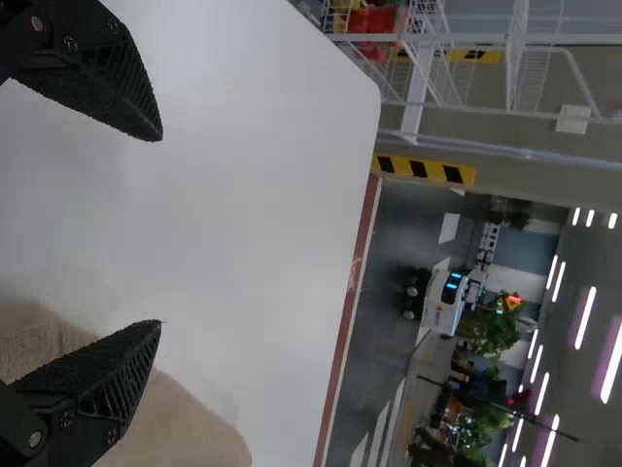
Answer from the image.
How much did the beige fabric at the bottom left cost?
I can't tell what the fabric cost from a photo.
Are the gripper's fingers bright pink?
No, the gripper's fingers are black.
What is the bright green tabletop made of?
The tabletop is white rather than bright green, and its material can't be told for sure from the photo.
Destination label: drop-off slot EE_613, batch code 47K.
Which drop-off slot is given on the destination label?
The label gives drop-off slot EE_613.
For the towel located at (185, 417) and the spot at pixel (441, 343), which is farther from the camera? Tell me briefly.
The spot at pixel (441, 343) is more distant.
